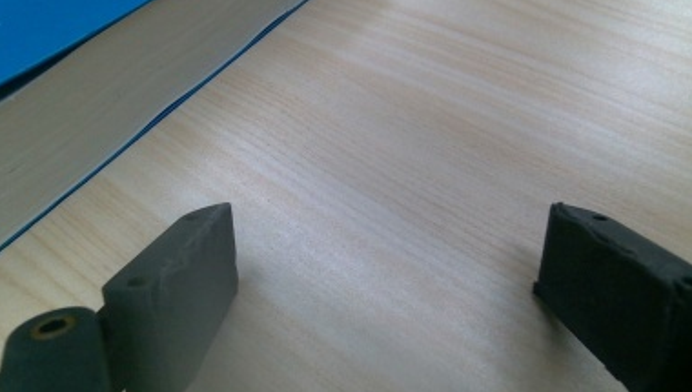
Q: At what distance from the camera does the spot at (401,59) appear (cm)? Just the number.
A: 14.4
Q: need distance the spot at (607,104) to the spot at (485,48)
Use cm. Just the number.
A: 4.6
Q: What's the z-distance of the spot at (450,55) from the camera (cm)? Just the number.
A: 14.4
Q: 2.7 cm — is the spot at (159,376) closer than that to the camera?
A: no
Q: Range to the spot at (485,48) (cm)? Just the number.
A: 14.6
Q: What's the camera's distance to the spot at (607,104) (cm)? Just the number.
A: 13.1
